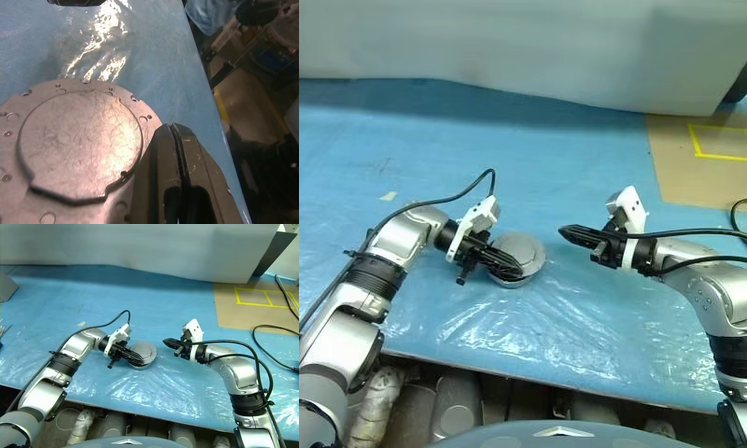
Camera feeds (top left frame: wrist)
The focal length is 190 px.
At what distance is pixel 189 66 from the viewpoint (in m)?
0.28

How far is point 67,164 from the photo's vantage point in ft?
0.25

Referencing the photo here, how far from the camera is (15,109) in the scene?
0.09 m

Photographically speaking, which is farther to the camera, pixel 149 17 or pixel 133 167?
pixel 149 17

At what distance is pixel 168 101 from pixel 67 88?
122mm

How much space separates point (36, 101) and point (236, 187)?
0.611 feet

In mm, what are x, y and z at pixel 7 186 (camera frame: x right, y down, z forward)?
(-53, 27, 66)

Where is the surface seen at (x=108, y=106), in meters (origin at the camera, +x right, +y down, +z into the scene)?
(-0.024, -0.004, 0.104)

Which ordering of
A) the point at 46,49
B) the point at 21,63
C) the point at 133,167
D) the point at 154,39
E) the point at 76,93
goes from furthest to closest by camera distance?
the point at 154,39 > the point at 46,49 > the point at 21,63 > the point at 76,93 > the point at 133,167

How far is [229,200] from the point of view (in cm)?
5.7

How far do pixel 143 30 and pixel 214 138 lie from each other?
7.71 inches

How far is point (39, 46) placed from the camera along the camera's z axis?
172 millimetres

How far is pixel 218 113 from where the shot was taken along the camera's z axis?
241 mm

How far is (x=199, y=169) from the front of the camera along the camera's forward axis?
63 millimetres

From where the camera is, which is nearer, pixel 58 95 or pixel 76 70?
pixel 58 95

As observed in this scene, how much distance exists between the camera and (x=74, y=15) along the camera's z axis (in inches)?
8.87

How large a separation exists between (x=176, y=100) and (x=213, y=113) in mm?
57

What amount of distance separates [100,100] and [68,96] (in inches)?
0.69

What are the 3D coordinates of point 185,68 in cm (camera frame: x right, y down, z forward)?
(5.1, -6.7, 27.1)

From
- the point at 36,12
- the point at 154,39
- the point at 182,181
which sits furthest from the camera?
the point at 154,39

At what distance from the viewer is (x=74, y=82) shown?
11.4 centimetres

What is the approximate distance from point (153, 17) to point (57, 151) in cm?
32.0

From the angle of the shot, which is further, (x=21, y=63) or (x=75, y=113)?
(x=21, y=63)
